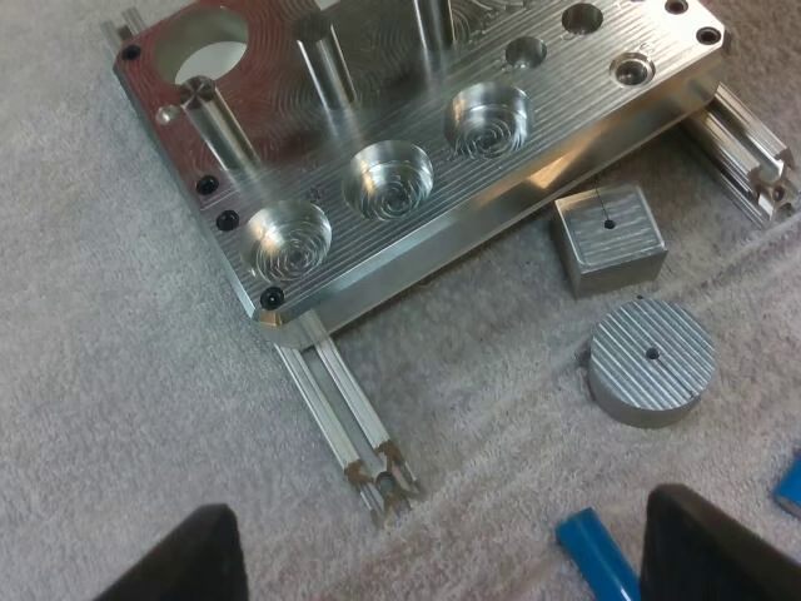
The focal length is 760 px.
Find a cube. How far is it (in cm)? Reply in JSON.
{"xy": [610, 239], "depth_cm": 33.9}
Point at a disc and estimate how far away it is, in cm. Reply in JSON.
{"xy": [651, 363], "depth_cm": 31.6}
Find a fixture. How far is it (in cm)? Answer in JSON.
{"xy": [413, 268], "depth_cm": 34.1}
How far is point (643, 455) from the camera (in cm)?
33.0
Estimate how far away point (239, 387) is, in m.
0.370
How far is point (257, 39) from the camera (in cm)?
37.7
